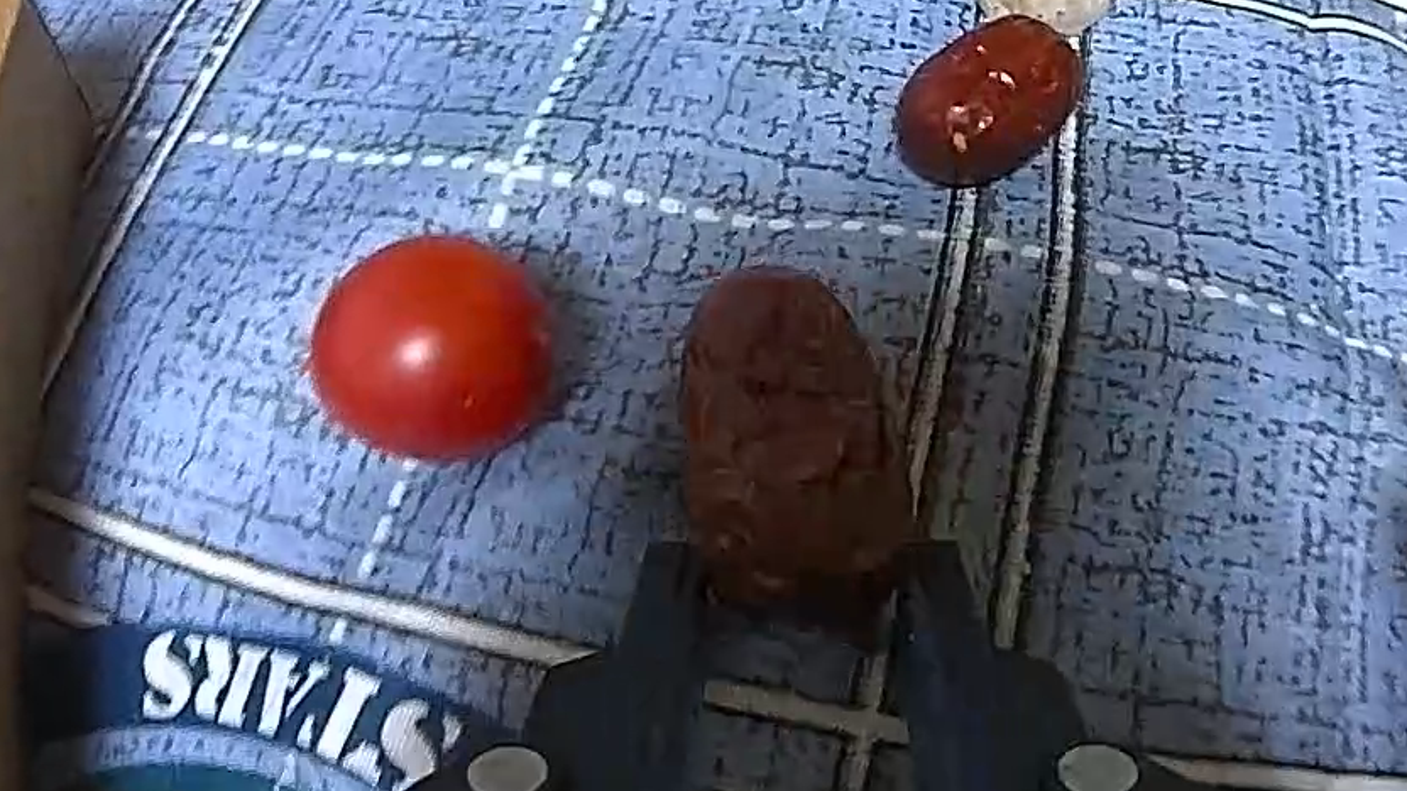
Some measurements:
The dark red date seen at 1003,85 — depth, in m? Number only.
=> 0.151
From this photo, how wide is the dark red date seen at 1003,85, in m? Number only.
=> 0.022
